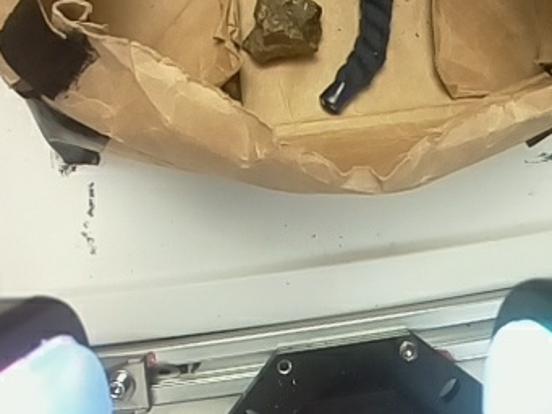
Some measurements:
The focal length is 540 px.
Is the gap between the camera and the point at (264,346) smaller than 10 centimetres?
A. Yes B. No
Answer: B
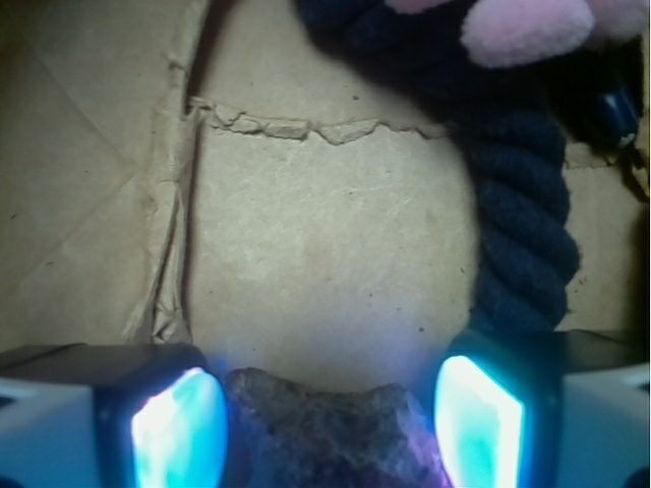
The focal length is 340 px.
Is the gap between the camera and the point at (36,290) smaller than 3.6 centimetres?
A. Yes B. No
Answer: B
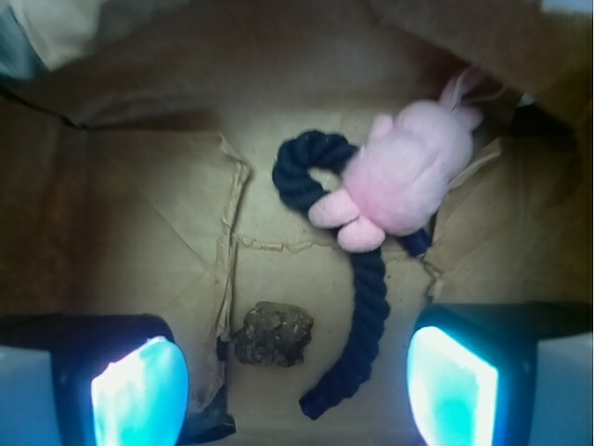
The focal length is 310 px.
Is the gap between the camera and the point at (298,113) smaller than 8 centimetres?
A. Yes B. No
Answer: B
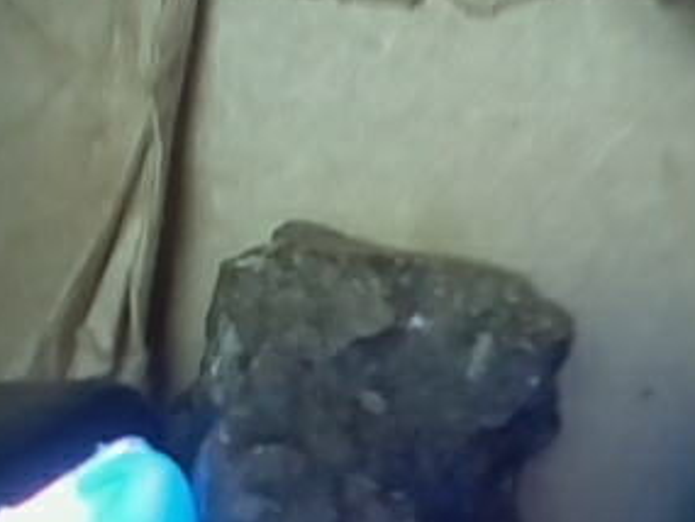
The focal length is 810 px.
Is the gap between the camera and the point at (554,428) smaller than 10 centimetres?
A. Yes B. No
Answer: A
